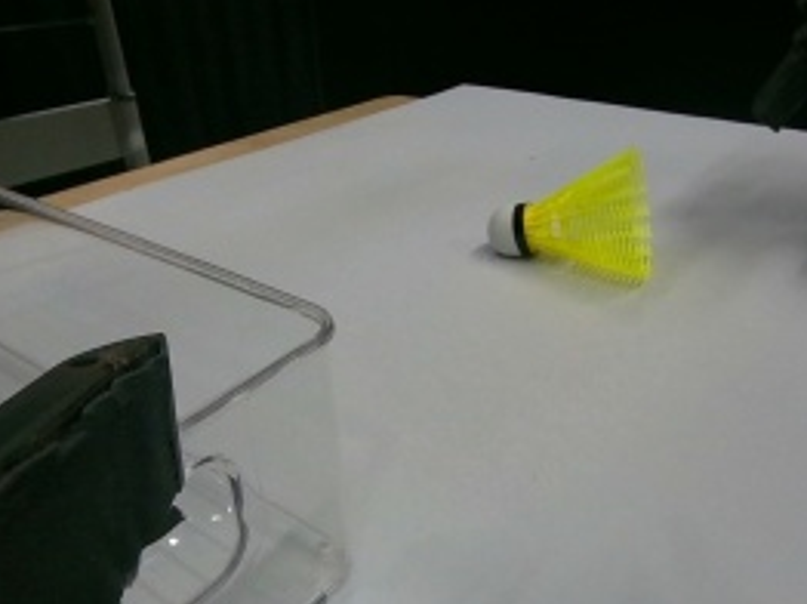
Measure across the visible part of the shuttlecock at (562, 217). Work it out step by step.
Actual span ≈ 7.6 cm
Edge pixels: (494, 217), (648, 217)
Span in pixels = 648 − 494 = 154 px
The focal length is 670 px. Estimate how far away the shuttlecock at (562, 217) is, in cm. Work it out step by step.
Distance = focal length × actual span ÷ span in pixels = 670 × 7.6 ÷ 154 = 33.1 cm
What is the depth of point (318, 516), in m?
0.160
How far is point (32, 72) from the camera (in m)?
1.238
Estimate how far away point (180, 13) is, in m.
1.244
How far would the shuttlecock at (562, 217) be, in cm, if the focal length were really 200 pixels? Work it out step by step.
Distance = focal length × actual span ÷ span in pixels = 200 × 7.6 ÷ 154 = 9.9 cm
